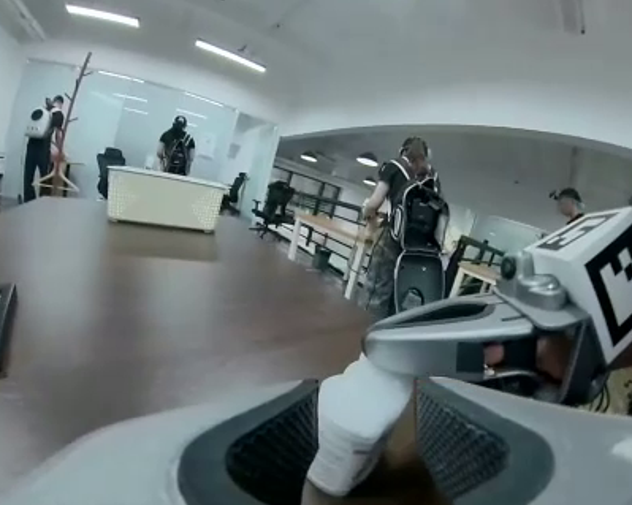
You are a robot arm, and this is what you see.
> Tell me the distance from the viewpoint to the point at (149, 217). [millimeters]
650
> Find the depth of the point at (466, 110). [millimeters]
1933
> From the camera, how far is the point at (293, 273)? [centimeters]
56.3
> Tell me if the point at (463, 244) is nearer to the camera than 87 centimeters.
No.
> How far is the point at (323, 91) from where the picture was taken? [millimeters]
4001
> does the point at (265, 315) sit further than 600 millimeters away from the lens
No.
